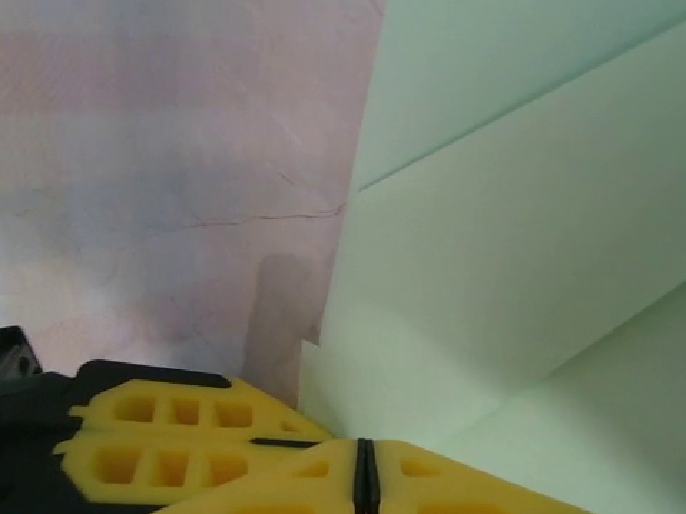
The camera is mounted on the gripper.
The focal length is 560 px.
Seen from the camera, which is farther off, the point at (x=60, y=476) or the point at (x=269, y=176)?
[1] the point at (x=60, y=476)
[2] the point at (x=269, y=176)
2

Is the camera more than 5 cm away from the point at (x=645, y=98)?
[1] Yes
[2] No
1

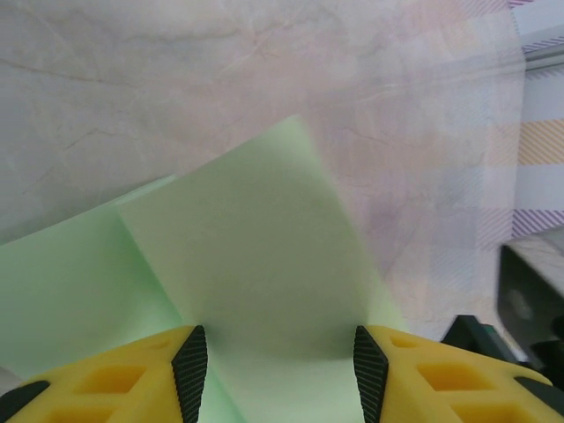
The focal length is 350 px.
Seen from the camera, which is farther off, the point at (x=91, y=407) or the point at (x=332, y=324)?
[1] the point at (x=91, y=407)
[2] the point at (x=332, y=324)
2

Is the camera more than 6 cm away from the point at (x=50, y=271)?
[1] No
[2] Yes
2

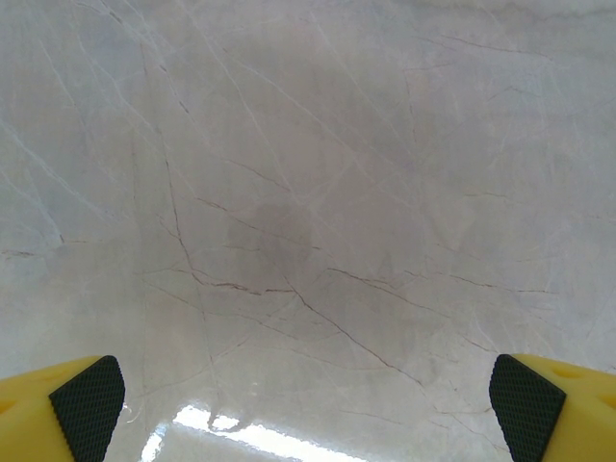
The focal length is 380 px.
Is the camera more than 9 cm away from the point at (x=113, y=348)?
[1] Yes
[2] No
1

